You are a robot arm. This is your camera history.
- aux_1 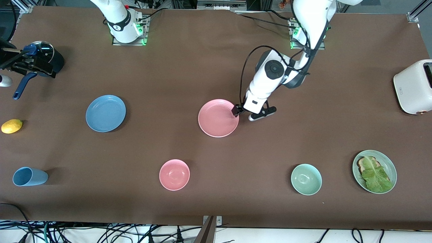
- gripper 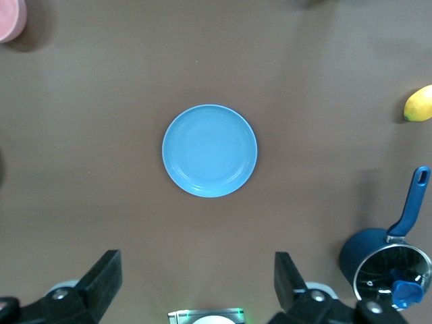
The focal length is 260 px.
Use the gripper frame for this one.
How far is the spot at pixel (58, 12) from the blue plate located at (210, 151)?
40.5 centimetres

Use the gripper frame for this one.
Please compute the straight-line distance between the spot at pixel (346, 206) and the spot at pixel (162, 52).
53.5 centimetres

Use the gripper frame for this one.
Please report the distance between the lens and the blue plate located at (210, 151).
57.0 centimetres

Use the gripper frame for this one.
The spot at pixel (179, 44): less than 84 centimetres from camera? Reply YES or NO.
YES

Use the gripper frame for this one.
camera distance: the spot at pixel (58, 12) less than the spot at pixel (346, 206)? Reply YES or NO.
YES

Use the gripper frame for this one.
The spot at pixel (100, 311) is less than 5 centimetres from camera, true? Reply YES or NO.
NO

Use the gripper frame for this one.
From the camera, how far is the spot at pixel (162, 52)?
52.6 centimetres

